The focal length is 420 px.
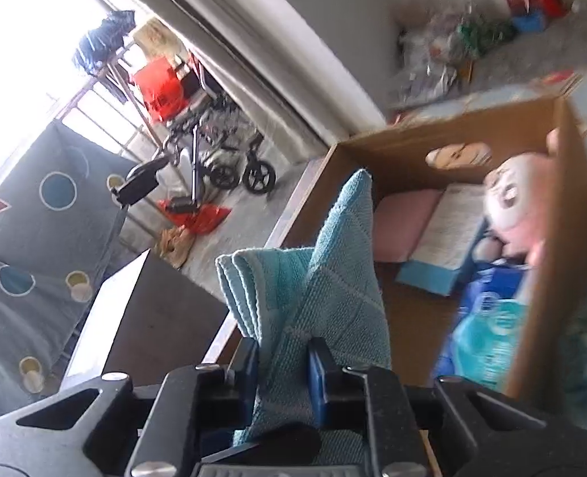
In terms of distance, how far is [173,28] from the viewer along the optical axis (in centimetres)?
153.8

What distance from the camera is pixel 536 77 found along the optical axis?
4.241 feet

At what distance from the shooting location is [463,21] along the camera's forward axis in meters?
1.59

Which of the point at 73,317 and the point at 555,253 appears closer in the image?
the point at 555,253

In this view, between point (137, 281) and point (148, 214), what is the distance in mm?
1310

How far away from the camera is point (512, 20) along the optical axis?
1.52 meters

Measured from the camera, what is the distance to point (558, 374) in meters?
0.23

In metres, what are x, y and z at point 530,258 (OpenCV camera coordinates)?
(0.208, 0.016, 0.332)

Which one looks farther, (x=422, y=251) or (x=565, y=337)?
(x=422, y=251)

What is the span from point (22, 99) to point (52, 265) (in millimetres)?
1143

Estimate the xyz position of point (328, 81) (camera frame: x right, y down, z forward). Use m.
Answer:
(0.151, -0.663, 1.714)

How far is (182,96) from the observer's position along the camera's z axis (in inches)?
86.24

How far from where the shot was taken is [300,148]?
2019mm

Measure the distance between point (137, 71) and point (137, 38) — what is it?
618 millimetres

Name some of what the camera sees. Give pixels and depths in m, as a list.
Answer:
- pink plush doll [516,203]: 0.340 m

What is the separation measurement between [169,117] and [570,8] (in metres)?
2.09

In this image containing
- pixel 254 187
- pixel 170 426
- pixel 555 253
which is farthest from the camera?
pixel 254 187

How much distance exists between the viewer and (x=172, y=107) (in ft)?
7.16
